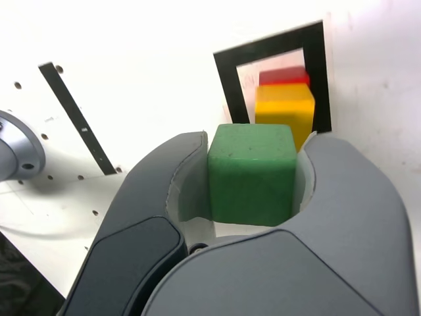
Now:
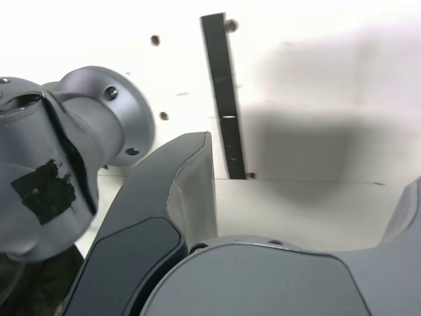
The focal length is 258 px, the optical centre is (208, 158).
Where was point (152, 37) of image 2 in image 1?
[15, 83]
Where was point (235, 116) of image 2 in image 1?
[87, 128]
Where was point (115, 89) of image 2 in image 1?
[1, 123]
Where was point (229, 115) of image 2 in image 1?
[84, 128]
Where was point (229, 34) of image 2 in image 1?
[60, 75]
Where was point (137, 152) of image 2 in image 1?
[33, 166]
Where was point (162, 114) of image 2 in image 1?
[42, 135]
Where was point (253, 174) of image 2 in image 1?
[119, 168]
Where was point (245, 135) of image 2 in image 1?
[100, 141]
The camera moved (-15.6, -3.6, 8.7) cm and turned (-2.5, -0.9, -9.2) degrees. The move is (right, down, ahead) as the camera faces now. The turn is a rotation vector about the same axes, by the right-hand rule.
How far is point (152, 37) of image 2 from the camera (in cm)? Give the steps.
Match in image 1: (15, 83)
Lens distortion: small
Corrected for the turn = (15, 83) rotated by (2.5, 0.9, 9.2) degrees = (34, 42)
Disparity in x = 34 - 152 = -118 px
Pixels from centre = 34 - 208 = -174 px
Depth = (focal length * move right - pixels from centre * move ahead) / disparity = (258 * (-15.6) - (-174) * 8.7) / (-118) = (-4024.8 - (-1513.8)) / (-118) = -2511 / (-118) = 21.3 cm
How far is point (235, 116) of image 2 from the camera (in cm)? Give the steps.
Match in image 1: (87, 128)
Lens distortion: small
Corrected for the turn = (87, 128) rotated by (2.5, 0.9, 9.2) degrees = (98, 98)
Disparity in x = 98 - 235 = -137 px
Pixels from centre = 98 - 208 = -110 px
Depth = (focal length * move right - pixels from centre * move ahead) / disparity = (258 * (-15.6) - (-110) * 8.7) / (-137) = (-4024.8 - (-957)) / (-137) = -3067.8 / (-137) = 22.4 cm
